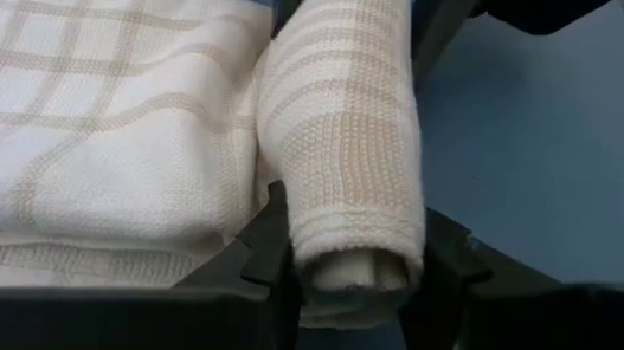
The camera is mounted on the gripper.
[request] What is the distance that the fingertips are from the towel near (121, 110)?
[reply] Roughly 7.8 cm.
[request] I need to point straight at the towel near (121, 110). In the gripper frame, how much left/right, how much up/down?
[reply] Left 7.0 cm, then up 2.2 cm.
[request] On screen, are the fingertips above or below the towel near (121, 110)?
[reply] Below.
